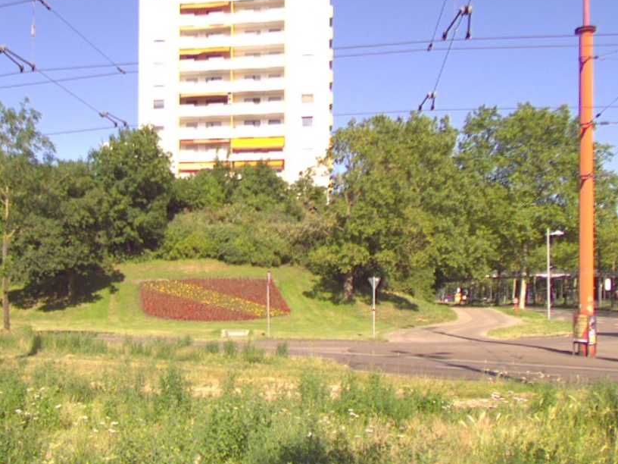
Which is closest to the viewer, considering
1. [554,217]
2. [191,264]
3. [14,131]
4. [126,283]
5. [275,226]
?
[14,131]

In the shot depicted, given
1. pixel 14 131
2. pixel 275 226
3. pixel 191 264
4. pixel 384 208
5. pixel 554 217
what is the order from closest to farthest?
pixel 14 131
pixel 384 208
pixel 191 264
pixel 275 226
pixel 554 217

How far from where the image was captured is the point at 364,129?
50.5 meters

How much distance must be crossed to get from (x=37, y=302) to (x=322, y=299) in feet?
60.7

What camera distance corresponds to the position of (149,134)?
52.8 m

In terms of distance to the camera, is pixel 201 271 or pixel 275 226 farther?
pixel 275 226

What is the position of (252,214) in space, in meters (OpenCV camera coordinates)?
(-4.20, -1.26, 55.81)

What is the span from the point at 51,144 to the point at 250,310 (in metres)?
22.4

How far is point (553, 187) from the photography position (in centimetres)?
7266

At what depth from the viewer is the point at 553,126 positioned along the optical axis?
240 ft

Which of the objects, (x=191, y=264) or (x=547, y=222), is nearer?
(x=191, y=264)

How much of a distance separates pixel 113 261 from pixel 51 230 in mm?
10970

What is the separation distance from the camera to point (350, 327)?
43664mm

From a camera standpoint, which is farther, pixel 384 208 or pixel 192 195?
pixel 192 195

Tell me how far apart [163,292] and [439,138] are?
40.6m

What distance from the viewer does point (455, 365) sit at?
21.0m

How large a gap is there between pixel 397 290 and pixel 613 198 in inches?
1132

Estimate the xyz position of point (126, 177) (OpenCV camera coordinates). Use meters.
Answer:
(-12.50, -3.73, 51.10)

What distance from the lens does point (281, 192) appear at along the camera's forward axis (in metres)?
65.4

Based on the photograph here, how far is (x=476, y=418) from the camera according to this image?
9901 mm

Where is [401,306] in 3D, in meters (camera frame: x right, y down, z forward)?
(6.03, 4.94, 52.37)

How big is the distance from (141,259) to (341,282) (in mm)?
14124

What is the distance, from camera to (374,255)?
4822cm
